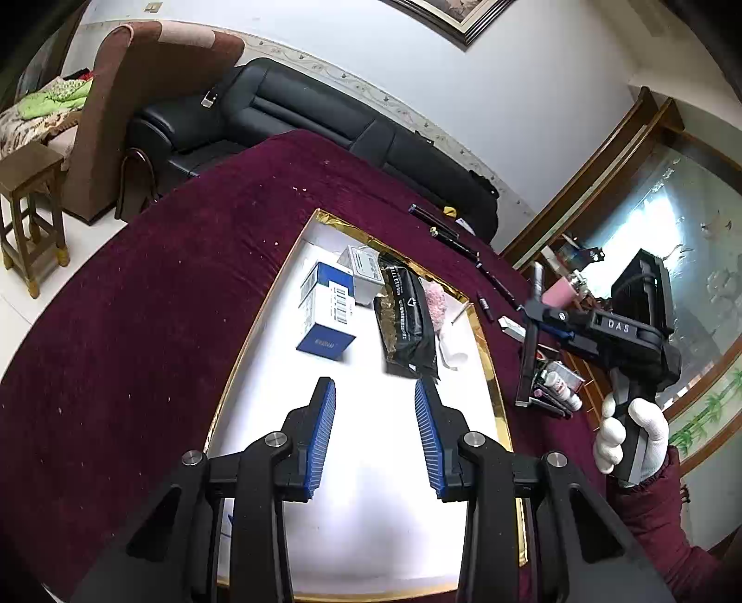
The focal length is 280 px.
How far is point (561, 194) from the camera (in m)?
1.454
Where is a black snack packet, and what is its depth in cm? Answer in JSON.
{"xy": [403, 317], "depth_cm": 26.9}
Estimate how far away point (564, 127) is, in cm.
127.2
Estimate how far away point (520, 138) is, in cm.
141.8
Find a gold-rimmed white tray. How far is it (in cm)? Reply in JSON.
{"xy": [374, 535], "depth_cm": 14.3}
